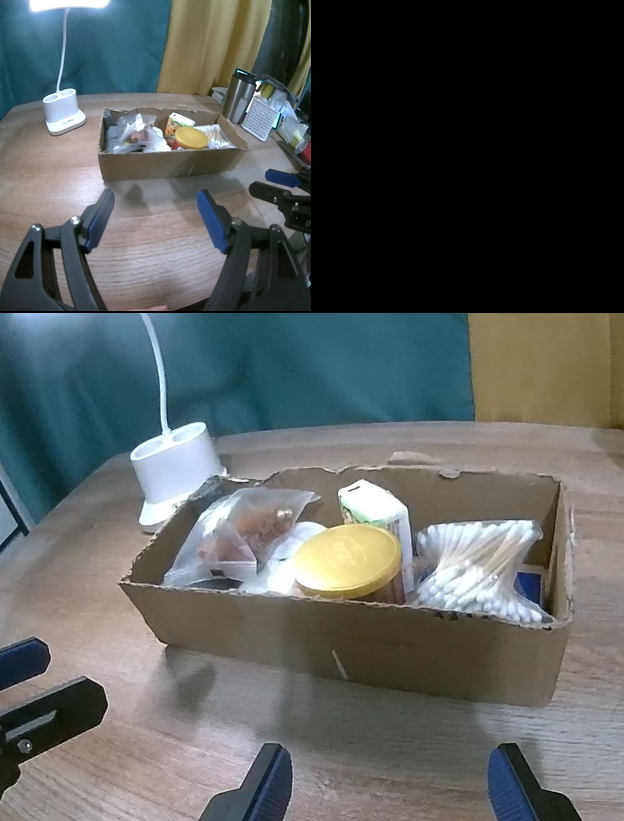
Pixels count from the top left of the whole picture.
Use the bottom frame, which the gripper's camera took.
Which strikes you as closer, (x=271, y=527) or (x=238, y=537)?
(x=238, y=537)

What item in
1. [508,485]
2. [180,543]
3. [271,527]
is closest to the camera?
[508,485]

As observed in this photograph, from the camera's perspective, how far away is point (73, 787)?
233mm

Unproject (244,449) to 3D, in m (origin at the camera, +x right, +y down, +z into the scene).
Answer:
(-0.093, -0.156, 0.570)

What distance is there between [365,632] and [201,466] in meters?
0.337

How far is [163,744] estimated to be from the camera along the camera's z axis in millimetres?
242

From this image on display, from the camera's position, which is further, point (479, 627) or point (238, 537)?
point (238, 537)

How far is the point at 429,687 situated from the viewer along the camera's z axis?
212 mm

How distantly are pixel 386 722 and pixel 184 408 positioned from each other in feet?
1.856

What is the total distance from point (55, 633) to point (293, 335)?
418 millimetres

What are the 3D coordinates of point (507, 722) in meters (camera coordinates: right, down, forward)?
(0.096, 0.076, 0.193)

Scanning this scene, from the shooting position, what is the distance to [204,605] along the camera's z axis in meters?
0.235

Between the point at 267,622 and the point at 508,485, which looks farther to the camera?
the point at 508,485

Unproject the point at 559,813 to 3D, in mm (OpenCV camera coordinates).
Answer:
(49, 49, 68)

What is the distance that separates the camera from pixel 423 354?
46.0 centimetres

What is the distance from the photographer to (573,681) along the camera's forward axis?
0.199 meters

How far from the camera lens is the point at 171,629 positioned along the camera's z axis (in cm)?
28.2

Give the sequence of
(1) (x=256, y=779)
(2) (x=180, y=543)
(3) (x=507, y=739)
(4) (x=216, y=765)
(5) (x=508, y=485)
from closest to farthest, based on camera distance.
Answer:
(1) (x=256, y=779) < (3) (x=507, y=739) < (4) (x=216, y=765) < (5) (x=508, y=485) < (2) (x=180, y=543)

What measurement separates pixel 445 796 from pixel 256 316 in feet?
1.759

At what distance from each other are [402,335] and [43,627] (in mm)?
488

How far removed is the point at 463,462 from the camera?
413mm

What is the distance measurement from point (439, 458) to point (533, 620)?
0.292m

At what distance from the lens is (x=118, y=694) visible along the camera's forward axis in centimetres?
28.5
